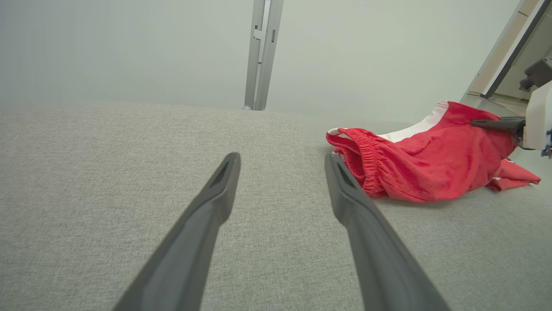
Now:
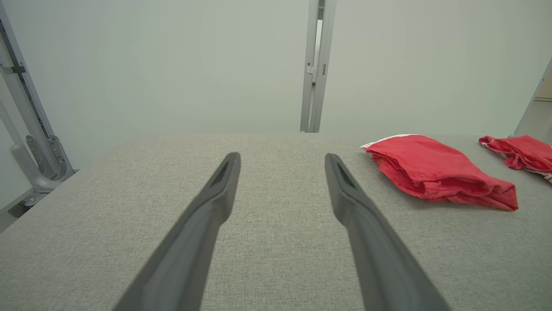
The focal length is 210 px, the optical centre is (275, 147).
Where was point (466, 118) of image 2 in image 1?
[407, 104]
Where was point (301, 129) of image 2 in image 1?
[245, 103]
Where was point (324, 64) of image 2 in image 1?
[274, 29]
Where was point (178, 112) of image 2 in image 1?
[87, 70]
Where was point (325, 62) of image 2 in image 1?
[275, 28]
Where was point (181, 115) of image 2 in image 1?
[91, 75]
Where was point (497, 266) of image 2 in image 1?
[431, 281]
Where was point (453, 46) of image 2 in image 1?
[406, 29]
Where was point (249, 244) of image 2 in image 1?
[121, 277]
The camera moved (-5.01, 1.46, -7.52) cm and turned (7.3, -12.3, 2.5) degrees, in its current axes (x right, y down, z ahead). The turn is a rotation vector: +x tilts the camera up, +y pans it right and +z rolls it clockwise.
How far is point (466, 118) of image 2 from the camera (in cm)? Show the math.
In image 1: (407, 104)
Lens distortion: small
Corrected for the turn = (407, 104) rotated by (-7.3, 12.3, -2.5) degrees = (475, 119)
Disparity in x = 475 − 466 = 9 px, too small to triangulate
Depth by eye ≈ 87.2 cm
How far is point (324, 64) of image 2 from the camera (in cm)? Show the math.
In image 1: (274, 29)
Lens distortion: small
Corrected for the turn = (274, 29) rotated by (-7.3, 12.3, -2.5) degrees = (314, 59)
Disparity in x = 314 − 324 = -10 px
Pixels from centre = 314 − 275 = 39 px
Depth = (focal length × move right − pixels from centre × move ahead) / disparity = (210 × (-5.01) − 39 × (-7.52)) / (-10) = (-1052.1 − (-293.28)) / (-10) = -758.82 / (-10) = 75.9 cm
